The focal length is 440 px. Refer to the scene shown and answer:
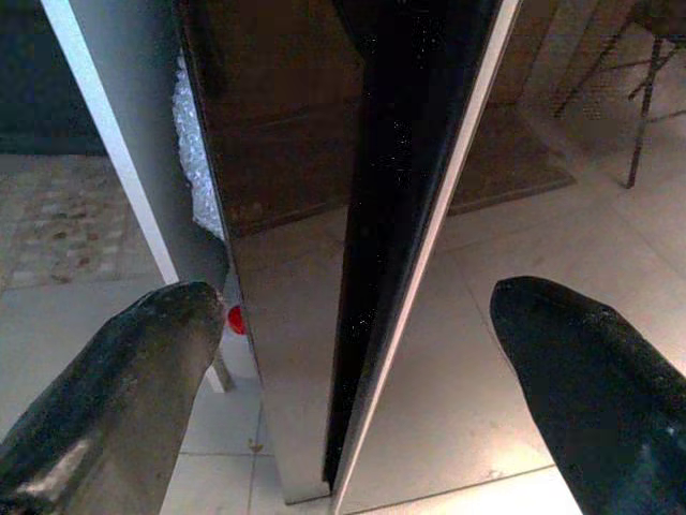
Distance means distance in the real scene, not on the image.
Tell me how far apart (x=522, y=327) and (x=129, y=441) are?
7.5 cm

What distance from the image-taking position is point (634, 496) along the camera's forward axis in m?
0.063

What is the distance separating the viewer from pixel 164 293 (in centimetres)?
8.5

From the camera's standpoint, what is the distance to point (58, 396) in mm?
60

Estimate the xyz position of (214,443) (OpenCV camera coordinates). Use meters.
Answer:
(-0.229, 0.339, 0.766)

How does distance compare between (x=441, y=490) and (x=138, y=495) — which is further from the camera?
(x=441, y=490)

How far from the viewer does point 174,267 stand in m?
0.508

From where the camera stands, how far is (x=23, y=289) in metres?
0.902

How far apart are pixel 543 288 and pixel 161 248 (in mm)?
459

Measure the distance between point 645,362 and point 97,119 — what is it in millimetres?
400

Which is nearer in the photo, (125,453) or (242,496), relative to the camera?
(125,453)

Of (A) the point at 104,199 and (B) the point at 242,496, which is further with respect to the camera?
(A) the point at 104,199

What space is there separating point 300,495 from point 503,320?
2.268 feet

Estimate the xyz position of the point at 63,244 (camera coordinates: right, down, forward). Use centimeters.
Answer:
(-63.2, -1.8, 97.4)

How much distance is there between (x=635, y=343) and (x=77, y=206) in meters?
1.200

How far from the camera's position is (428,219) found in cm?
14.9

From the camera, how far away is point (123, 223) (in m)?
1.017

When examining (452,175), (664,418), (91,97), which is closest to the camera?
(664,418)

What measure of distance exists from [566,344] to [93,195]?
3.921 feet

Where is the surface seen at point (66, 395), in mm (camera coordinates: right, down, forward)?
(-38, 20, 60)

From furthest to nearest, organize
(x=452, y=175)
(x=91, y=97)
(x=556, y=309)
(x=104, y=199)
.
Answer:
(x=104, y=199) → (x=91, y=97) → (x=452, y=175) → (x=556, y=309)

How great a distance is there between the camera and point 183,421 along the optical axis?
0.279ft

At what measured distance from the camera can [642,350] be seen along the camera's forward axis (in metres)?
0.066
